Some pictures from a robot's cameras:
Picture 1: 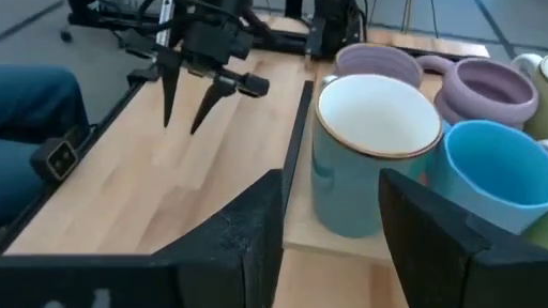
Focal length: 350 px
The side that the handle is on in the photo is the right.
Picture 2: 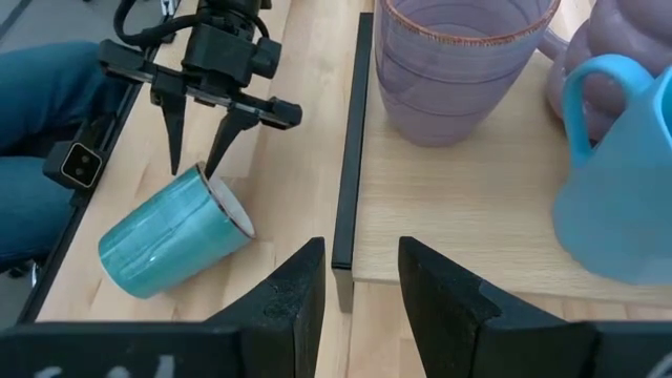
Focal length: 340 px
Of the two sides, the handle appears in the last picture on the right.
